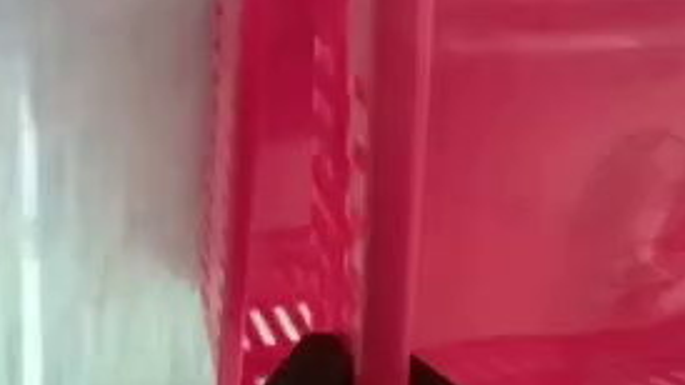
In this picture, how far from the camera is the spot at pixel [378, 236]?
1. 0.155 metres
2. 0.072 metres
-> 2. 0.072 metres
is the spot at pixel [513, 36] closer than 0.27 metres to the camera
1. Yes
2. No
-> 1. Yes
